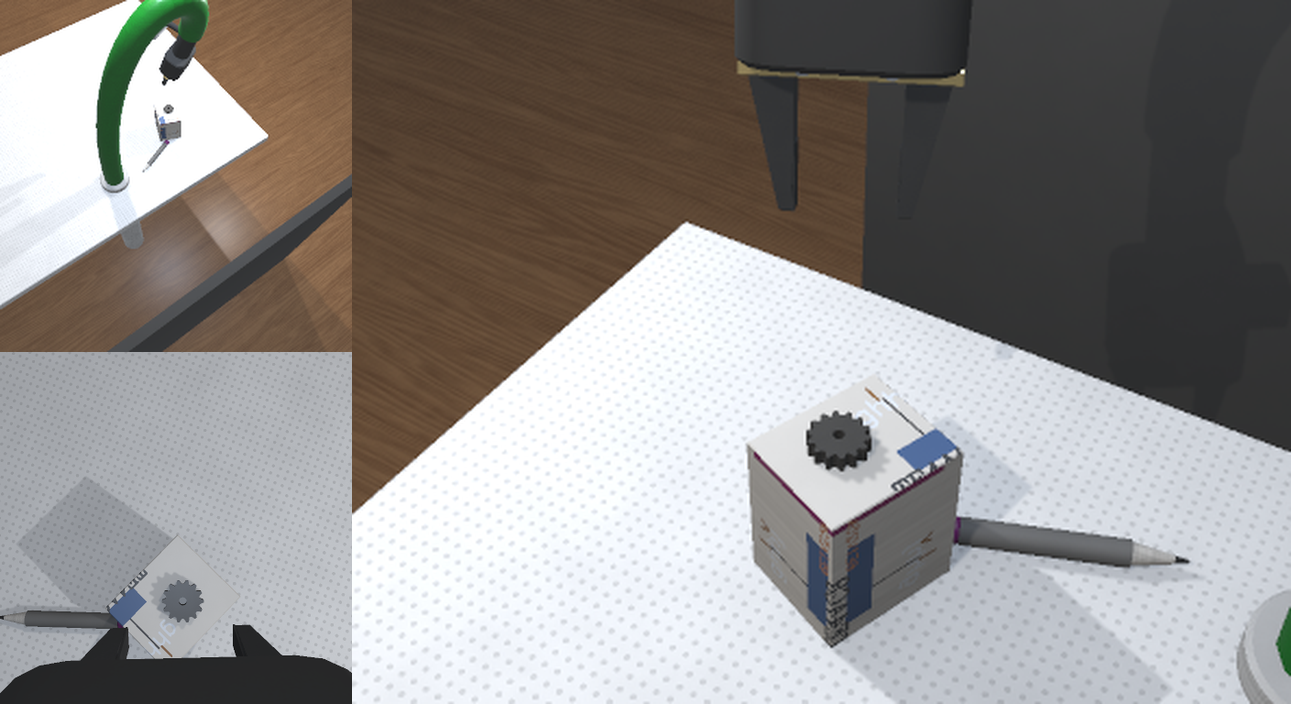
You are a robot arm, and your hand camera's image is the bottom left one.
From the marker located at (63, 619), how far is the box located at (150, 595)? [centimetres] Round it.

13

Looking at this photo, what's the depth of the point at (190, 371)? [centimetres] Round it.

41

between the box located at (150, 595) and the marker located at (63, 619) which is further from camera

marker

